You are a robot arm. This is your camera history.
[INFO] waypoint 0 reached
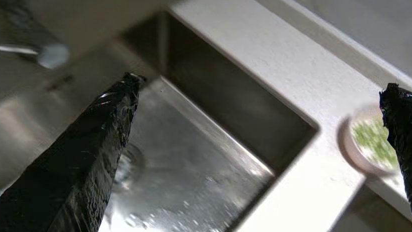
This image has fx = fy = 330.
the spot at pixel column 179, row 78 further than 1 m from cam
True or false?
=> False
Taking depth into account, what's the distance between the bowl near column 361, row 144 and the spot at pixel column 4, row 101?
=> 0.572 m
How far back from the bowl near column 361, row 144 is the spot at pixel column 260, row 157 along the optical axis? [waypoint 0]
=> 0.210 m
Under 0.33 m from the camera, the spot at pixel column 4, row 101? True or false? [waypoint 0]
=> False
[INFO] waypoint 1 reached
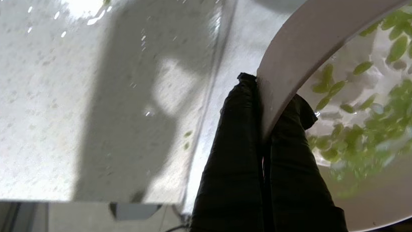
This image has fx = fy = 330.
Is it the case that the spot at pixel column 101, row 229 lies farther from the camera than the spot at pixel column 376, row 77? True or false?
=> True
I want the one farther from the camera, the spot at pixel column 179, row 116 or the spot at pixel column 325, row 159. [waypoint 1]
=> The spot at pixel column 179, row 116
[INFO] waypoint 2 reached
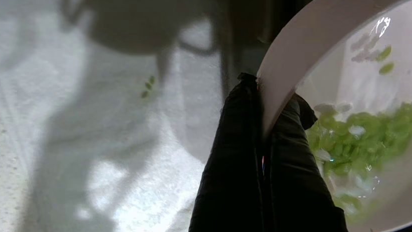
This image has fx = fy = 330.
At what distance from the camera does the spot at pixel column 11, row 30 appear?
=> 0.271 m
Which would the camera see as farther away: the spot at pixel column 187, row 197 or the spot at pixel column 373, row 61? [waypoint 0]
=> The spot at pixel column 187, row 197
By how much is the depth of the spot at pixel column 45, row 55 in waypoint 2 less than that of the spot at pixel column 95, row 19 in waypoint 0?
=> 0.333 m
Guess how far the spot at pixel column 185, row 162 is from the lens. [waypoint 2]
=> 0.363 m
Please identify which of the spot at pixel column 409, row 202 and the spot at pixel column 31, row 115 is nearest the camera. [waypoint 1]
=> The spot at pixel column 409, row 202
